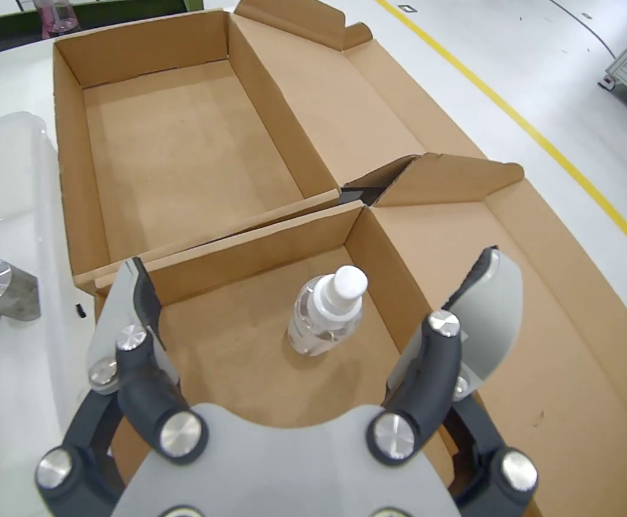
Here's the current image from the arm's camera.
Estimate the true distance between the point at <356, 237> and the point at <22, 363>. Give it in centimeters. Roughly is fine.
~31 centimeters
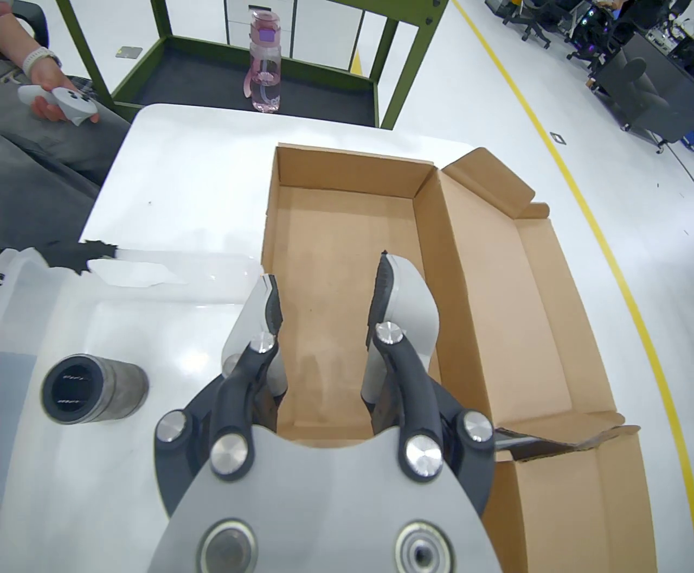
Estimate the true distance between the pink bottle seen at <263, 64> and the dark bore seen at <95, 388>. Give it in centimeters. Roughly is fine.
~74 centimeters
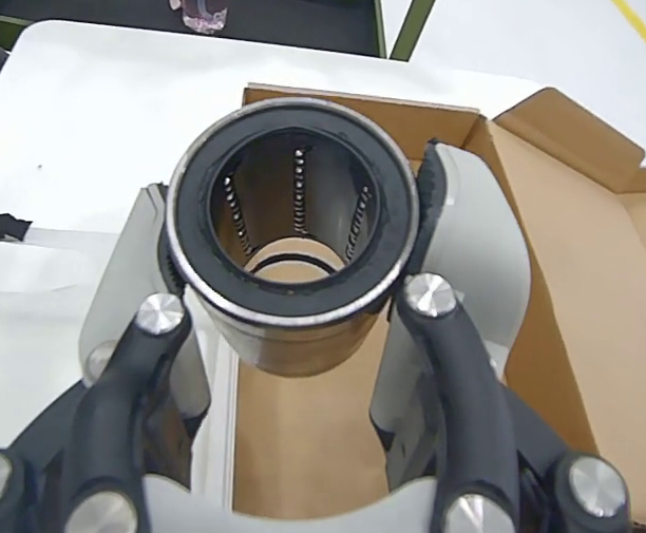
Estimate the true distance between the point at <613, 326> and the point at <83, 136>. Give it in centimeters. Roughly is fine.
~46 centimeters
